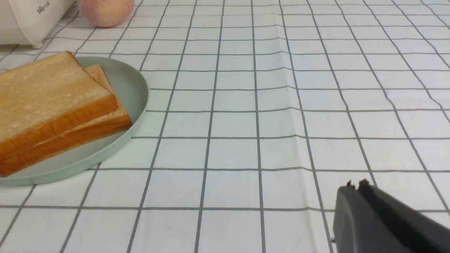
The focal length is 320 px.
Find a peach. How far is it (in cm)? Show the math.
Pixel: (105, 12)
Endpoints: (82, 13), (130, 13)
Size in the image = 130 - 82 = 48 px
True size ≈ 6.8 cm
Depth = focal length * true size / size in the image = 320 * 6.8 / 48 = 45.3 cm
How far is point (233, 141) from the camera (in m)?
0.306
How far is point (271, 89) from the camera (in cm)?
36.5
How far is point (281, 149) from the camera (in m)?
0.296
